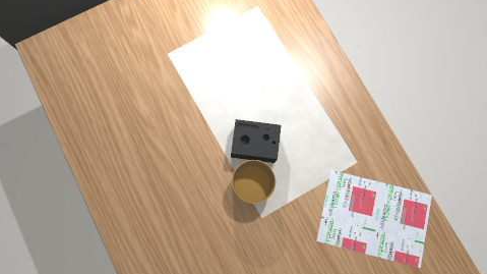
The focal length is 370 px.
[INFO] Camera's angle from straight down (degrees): 13
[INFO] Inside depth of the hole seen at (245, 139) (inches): 0.9
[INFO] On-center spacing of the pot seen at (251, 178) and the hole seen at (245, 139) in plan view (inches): 4.7
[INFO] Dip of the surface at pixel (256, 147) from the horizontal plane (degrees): 0
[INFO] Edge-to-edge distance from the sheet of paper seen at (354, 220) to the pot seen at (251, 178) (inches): 6.3
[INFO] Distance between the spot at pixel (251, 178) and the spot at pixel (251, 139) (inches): 4.9
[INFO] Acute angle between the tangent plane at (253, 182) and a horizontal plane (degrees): 0
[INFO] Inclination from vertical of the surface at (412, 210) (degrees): 90
